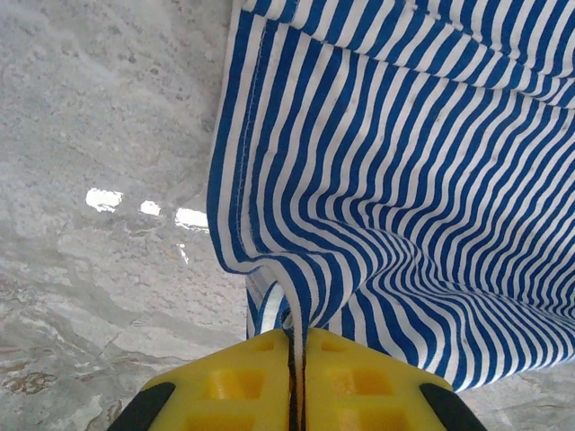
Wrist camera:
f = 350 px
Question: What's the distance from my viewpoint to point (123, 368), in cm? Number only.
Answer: 19.5

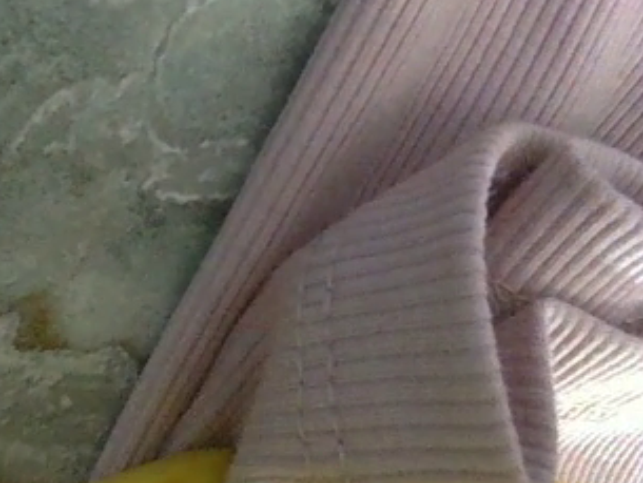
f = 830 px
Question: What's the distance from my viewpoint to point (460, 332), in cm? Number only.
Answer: 7.1

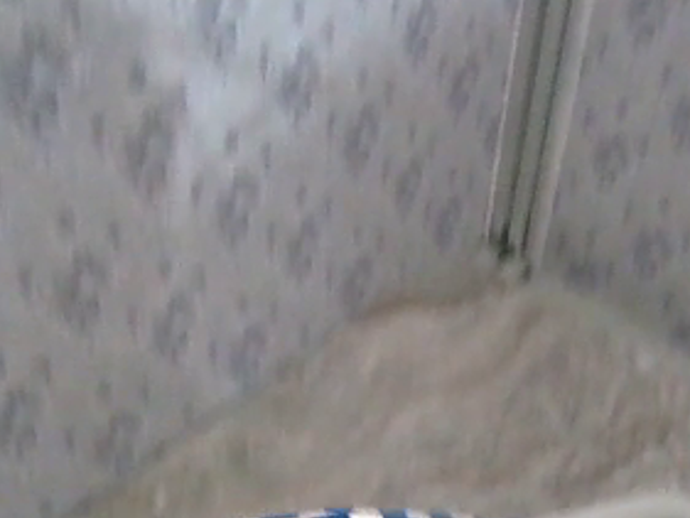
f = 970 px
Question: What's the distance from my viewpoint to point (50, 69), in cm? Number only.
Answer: 48.9

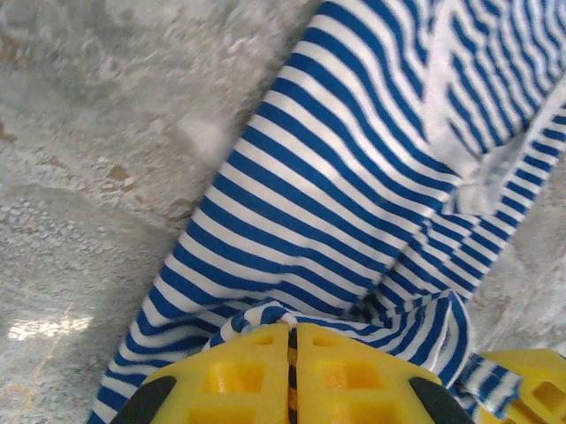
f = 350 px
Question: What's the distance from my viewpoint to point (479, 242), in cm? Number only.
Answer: 19.0

